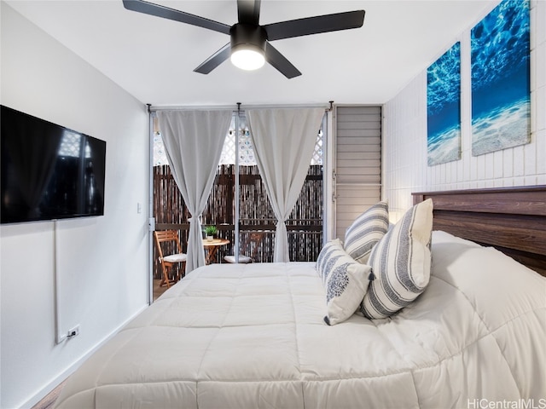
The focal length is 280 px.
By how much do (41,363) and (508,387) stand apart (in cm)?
259

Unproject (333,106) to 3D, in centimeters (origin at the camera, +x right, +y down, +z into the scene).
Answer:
(72, -116, 333)

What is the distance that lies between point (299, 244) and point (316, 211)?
0.47m

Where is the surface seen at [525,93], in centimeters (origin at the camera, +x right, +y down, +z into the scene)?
(125, -55, 139)

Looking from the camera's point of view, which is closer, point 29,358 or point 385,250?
point 385,250

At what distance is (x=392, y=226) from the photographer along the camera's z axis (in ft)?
4.90

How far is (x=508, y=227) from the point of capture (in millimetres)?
1387

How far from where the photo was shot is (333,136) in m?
3.36

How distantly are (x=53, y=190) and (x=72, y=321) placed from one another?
106cm

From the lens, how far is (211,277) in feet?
6.50

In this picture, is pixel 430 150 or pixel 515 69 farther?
pixel 430 150

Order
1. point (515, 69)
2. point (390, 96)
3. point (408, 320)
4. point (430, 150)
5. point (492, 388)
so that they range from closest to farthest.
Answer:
point (492, 388) < point (408, 320) < point (515, 69) < point (430, 150) < point (390, 96)

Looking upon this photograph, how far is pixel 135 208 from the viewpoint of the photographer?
3.16 meters

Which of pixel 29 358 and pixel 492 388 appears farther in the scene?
pixel 29 358

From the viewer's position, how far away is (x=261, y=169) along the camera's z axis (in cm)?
337

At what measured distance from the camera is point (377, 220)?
1.75m

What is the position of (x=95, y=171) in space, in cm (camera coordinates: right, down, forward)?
(-150, -28, 237)

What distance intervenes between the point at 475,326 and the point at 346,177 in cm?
256

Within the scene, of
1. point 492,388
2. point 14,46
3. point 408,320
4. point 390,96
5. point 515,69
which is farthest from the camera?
point 390,96

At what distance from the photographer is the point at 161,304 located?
1504 millimetres

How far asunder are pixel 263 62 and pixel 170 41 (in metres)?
0.86

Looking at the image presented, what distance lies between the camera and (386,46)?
6.84 feet

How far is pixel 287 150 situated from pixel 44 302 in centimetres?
261
